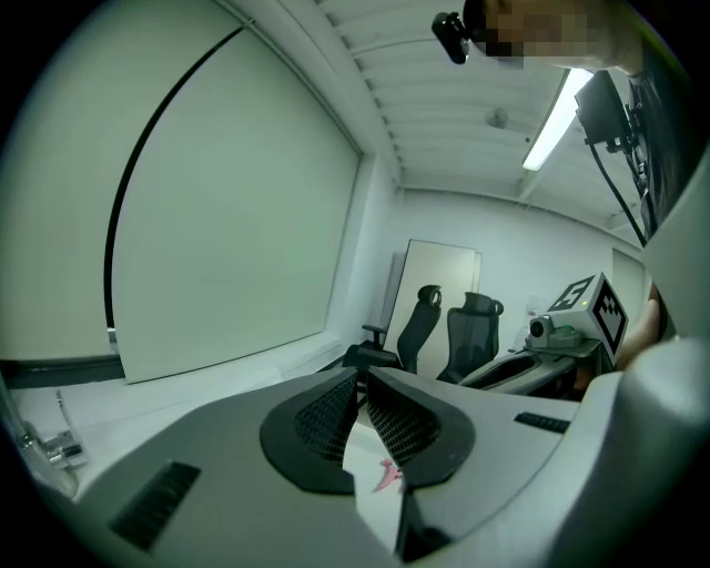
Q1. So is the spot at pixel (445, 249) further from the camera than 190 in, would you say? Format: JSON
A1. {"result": false}

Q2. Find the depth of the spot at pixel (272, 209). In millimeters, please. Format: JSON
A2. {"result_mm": 1025}

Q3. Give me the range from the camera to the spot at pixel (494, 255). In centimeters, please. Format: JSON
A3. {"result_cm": 206.0}

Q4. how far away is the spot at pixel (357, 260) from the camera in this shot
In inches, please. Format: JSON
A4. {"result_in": 75.8}

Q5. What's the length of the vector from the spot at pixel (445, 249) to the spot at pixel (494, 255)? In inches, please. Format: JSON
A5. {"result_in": 31.6}

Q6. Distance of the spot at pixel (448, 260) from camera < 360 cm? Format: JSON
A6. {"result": true}

